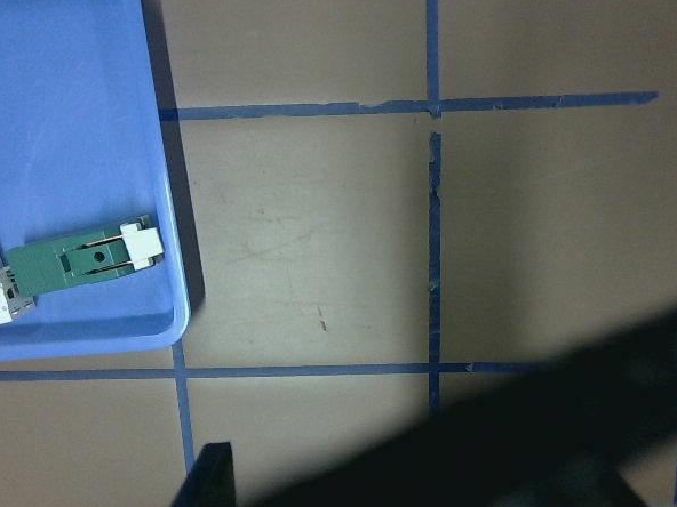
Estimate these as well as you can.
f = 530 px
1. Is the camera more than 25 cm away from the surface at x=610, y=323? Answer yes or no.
yes
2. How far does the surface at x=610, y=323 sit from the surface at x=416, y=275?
approx 18.3 cm
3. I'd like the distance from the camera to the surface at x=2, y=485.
Somewhere near 54.4 cm.
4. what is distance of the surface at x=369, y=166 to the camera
Its depth is about 45.5 cm.
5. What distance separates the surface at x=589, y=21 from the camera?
Maybe 42.1 cm.
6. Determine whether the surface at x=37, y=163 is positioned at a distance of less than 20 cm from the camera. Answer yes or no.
no
